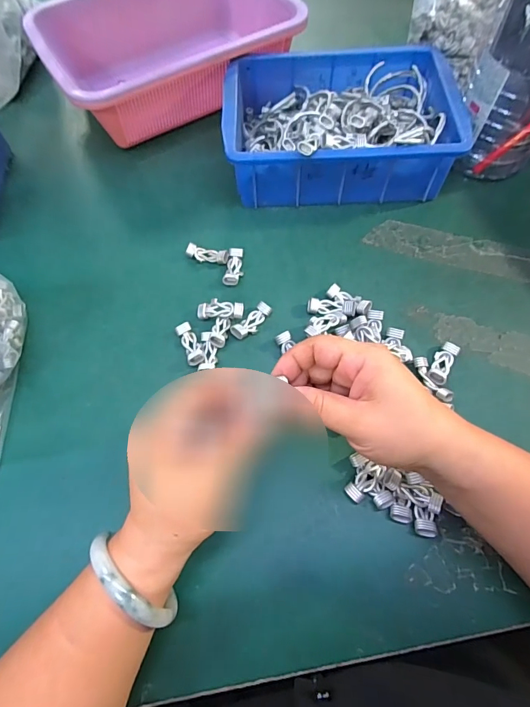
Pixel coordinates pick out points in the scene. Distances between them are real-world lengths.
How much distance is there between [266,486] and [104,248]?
312mm

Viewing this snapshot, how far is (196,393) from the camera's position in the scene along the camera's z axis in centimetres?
24.1

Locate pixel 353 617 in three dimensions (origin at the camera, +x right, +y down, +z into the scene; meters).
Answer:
(0.062, 0.184, 0.268)

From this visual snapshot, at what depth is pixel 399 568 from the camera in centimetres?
27.9

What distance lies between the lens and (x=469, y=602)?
0.884 ft

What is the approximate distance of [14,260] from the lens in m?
0.418

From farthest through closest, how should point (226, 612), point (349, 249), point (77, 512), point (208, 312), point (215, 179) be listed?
point (215, 179), point (349, 249), point (208, 312), point (77, 512), point (226, 612)

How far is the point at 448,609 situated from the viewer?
0.878 feet

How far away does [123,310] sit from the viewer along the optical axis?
1.263 feet

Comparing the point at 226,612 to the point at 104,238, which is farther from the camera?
the point at 104,238

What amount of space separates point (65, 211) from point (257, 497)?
0.393 m

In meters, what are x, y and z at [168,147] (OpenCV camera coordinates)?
(-0.124, -0.265, 0.493)

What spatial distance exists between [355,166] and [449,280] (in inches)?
5.88

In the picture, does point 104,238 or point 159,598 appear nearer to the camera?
point 159,598

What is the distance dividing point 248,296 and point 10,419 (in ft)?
0.793

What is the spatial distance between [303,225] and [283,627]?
0.369m

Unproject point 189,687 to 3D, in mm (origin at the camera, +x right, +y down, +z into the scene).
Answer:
(-50, 221, 253)

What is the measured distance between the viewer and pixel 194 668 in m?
0.257

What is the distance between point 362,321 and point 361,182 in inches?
6.49

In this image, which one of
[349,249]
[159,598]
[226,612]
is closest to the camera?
[159,598]

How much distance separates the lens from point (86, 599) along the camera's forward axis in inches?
8.69

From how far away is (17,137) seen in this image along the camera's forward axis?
0.505 m

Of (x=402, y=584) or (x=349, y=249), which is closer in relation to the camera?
(x=402, y=584)
